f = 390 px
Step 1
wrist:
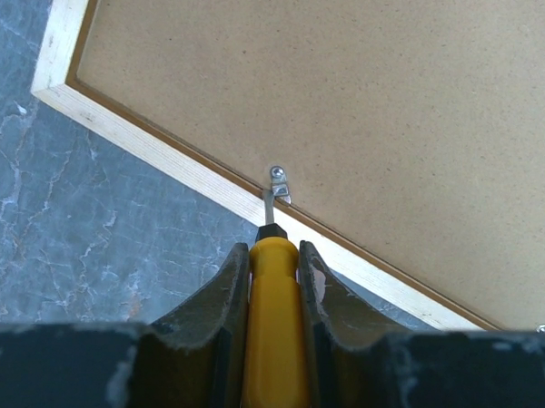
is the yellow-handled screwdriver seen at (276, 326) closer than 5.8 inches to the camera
yes
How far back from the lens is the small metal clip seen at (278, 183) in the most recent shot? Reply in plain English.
The camera is 8.0 inches from the small metal clip seen at (278, 183) in the most recent shot.
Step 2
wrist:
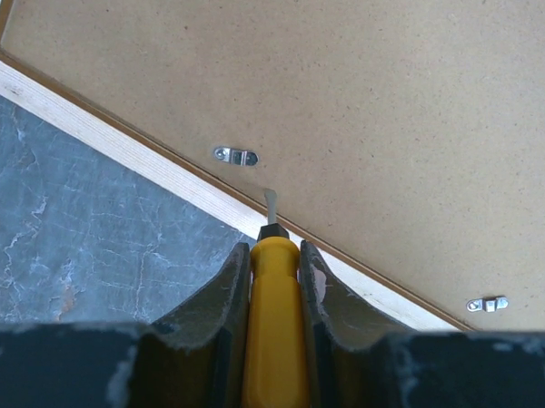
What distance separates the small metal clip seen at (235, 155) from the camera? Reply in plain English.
Looks like 7.9 inches.
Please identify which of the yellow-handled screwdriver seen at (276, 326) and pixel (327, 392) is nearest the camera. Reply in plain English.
Pixel (327, 392).
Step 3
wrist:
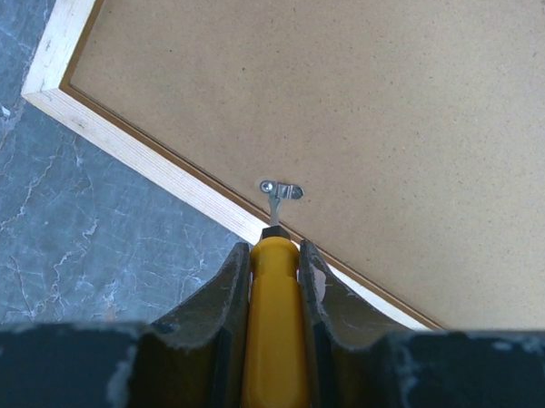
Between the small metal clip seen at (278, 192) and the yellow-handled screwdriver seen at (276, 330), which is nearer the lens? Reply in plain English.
The yellow-handled screwdriver is closer to the camera.
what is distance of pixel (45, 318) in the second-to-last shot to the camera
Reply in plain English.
That's 10.3 inches.
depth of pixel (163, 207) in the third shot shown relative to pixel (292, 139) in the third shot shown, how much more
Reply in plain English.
Around 1.3 inches deeper.
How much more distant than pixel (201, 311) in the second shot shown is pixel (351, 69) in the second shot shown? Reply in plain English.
Estimated 3.8 inches.
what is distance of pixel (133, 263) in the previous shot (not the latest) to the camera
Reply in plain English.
9.5 inches, roughly.
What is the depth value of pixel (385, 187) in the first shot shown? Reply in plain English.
Depth: 7.7 inches.
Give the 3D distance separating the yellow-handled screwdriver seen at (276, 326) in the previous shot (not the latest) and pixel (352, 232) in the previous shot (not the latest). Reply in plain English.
Close to 5.0 inches.
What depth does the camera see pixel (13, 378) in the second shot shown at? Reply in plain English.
Its depth is about 1.3 inches.
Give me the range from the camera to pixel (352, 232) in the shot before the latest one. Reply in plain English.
It's roughly 8.5 inches from the lens.
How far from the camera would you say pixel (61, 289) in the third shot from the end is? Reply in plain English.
Roughly 10.8 inches from the viewpoint.
